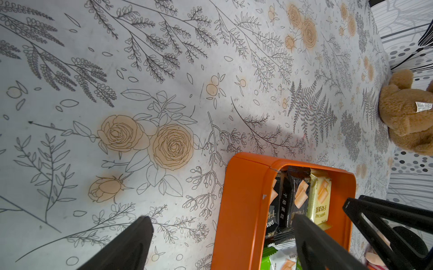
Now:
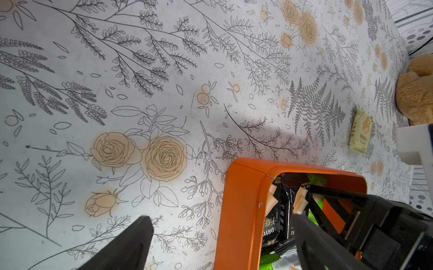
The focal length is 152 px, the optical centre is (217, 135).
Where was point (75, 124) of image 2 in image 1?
[83, 102]
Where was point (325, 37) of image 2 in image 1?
[323, 44]
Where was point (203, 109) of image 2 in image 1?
[211, 100]
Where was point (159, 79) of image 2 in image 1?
[170, 65]
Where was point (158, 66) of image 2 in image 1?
[170, 52]
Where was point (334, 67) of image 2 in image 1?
[329, 73]
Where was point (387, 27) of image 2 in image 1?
[374, 41]
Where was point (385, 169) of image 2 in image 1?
[367, 172]
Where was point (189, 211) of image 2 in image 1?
[193, 202]
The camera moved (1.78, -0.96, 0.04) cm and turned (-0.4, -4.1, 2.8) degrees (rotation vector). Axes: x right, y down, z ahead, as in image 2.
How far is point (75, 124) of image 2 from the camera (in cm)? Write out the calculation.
In image 1: (83, 102)
Lens distortion: small
Corrected for the turn = (83, 102) rotated by (0.4, 4.1, -2.8) degrees = (100, 109)
Shift in x = 100 - 75 = 25 px
Pixels from centre = 100 - 217 = -117 px
Depth = (focal length · move right - pixels from centre · move ahead) / shift = (152 · 1.78 - (-117) · 0.04) / 25 = (270.56 - (-4.68)) / 25 = 275.24 / 25 = 11.0 cm
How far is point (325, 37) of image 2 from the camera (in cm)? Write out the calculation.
In image 1: (323, 44)
Lens distortion: small, but non-square pixels can throw off triangulation
Depth by eye ≈ 24.9 cm
